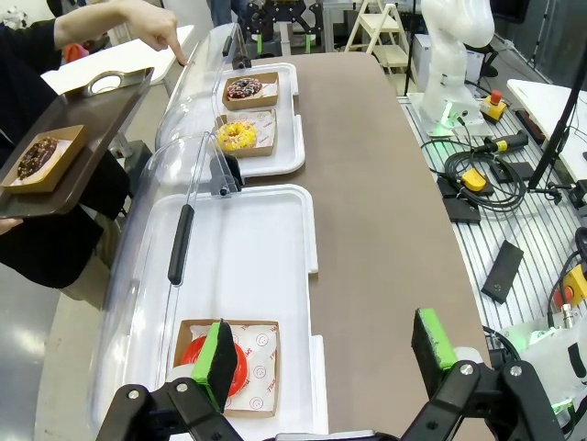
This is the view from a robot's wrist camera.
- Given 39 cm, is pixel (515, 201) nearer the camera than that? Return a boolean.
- False
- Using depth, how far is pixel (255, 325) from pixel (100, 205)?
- 52.4 cm
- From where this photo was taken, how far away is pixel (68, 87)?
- 116.0 cm
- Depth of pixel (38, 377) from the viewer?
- 126.0 cm
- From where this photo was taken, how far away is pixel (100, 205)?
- 71.6 cm
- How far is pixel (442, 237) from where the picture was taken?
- 53.3 cm
